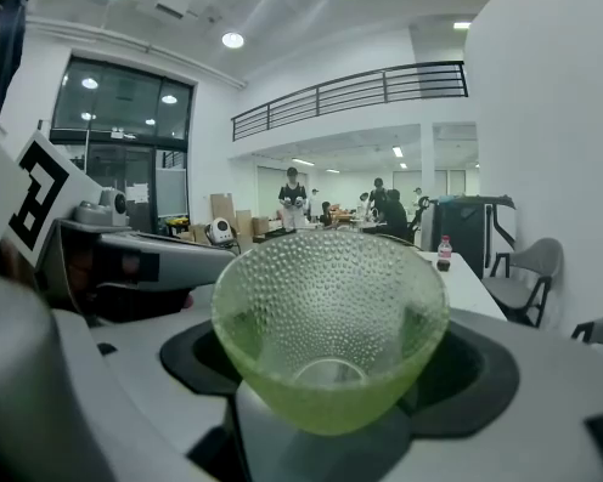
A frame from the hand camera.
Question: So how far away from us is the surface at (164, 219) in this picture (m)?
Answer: 4.589 m

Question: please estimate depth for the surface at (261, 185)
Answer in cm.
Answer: 683.1 cm

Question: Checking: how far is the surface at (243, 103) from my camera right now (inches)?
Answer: 189.1 in

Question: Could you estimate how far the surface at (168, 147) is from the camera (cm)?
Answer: 420.0 cm

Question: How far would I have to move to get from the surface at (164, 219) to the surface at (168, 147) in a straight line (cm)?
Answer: 195.9 cm

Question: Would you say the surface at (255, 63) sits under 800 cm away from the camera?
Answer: Yes

